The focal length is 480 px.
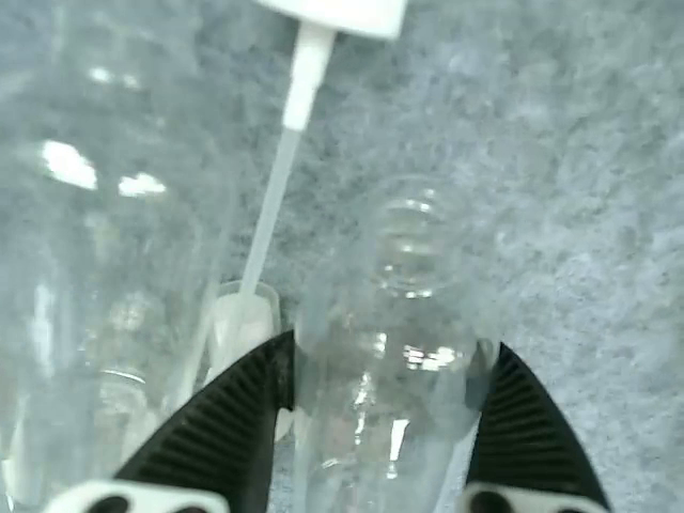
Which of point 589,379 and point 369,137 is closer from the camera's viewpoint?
point 369,137

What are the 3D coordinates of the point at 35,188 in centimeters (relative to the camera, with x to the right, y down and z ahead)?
(-7.0, -1.5, 10.5)

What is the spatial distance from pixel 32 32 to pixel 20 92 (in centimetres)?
1.3

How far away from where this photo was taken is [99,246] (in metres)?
0.114

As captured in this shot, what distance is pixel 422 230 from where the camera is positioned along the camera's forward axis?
0.108 metres

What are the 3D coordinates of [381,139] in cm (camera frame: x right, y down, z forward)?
(0.5, -2.4, 9.6)

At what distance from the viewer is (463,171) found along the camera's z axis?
3.93 inches

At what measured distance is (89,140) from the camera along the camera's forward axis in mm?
98

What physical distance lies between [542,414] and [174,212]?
89 millimetres

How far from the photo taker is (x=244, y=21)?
0.085m

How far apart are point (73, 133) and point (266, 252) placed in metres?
0.046

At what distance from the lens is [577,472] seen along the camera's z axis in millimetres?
82

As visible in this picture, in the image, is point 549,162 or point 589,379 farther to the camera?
point 589,379

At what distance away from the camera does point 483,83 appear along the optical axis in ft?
0.293

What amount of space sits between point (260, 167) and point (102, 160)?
0.108 ft

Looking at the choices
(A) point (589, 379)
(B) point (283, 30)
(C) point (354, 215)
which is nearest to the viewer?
(B) point (283, 30)

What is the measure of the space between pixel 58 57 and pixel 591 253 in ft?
0.384

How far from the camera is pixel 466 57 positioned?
3.41 inches

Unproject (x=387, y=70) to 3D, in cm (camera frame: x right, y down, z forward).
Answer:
(0.6, -3.4, 8.8)

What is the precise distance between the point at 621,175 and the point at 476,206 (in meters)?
0.029

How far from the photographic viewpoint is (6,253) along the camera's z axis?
0.116 meters

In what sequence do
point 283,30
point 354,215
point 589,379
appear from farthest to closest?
point 589,379 → point 354,215 → point 283,30

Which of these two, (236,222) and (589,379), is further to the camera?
(589,379)
